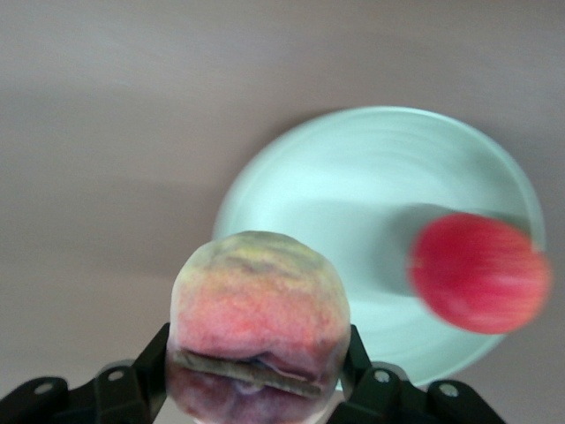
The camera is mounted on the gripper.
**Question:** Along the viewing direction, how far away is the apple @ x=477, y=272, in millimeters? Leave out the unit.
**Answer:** 194

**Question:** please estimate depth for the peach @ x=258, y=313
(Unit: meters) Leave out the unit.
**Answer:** 0.111

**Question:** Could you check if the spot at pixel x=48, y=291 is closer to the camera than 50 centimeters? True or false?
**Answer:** True.

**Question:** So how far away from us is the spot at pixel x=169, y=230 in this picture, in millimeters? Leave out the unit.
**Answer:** 267

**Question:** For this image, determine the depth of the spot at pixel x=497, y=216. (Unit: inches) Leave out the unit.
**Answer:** 9.5

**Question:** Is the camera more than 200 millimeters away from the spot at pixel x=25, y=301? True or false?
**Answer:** True.

